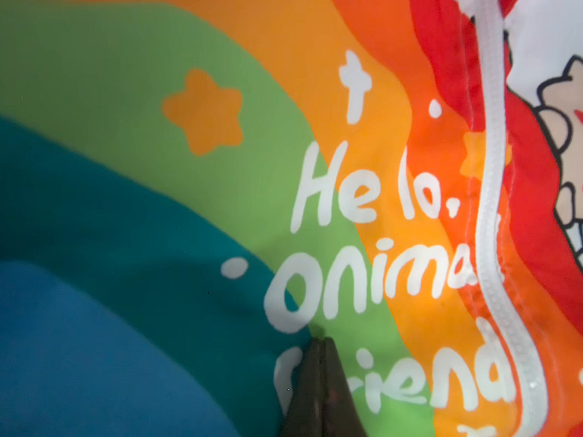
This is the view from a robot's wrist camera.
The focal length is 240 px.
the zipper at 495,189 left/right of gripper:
right
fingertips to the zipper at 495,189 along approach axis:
4 cm
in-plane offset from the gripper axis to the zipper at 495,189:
right 8 cm; up 5 cm
